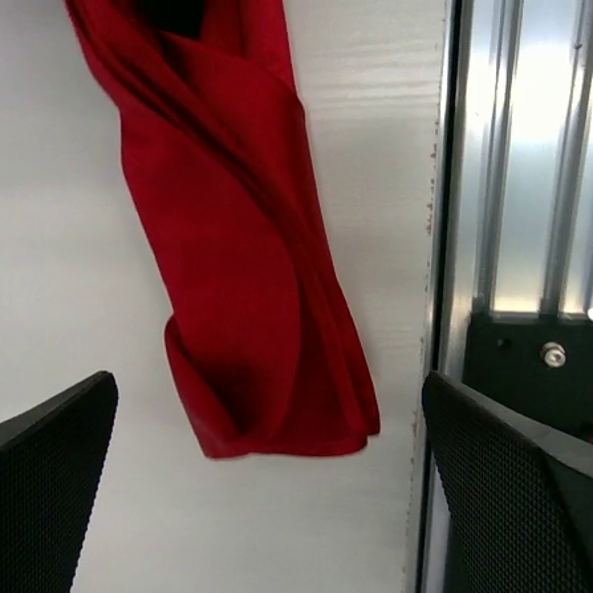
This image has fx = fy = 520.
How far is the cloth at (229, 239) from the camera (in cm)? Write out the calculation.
True span ~ 18.6 cm
Edges: (181, 34), (280, 453)
Apparent span = sqrt((280 - 181)**2 + (453 - 34)**2) = 431 px
Depth = focal length * true span / apparent span = 520 * 18.6 / 431 = 22.4 cm
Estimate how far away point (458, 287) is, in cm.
23.7
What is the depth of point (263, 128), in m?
0.204
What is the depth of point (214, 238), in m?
0.225
